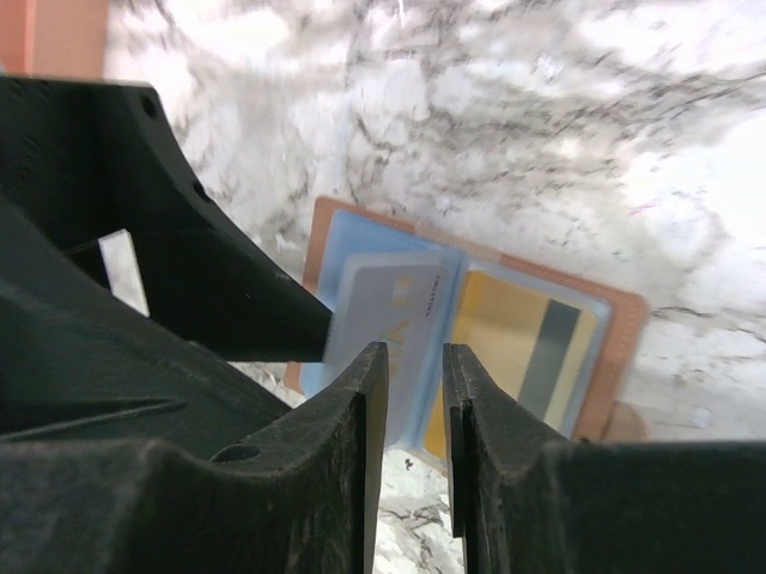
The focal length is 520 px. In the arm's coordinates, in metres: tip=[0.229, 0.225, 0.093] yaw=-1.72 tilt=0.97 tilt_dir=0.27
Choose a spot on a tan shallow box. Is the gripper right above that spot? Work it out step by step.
Tan shallow box: at (43, 32)
Where the gripper would land: (509, 332)
Error right in the image ≈ -0.285 m
Error up in the image ≈ 0.174 m
Image right, in the arm's axes = (cos(yaw), sin(yaw)) = (cos(-1.72), sin(-1.72)) = (-0.149, -0.989)
Image up, in the arm's axes = (-sin(yaw), cos(yaw)) = (0.989, -0.149)
Move = error right × image right + error up × image up = -0.285 × (-0.149, -0.989) + 0.174 × (0.989, -0.149) = (0.215, 0.256) m
New position = tip + move = (0.229, 0.225) + (0.215, 0.256) = (0.444, 0.481) m
Length of the move = √(0.215² + 0.256²) = 0.334 m
Lined up (within 0.02 m)? 0.334 ≥ 0.02, so no
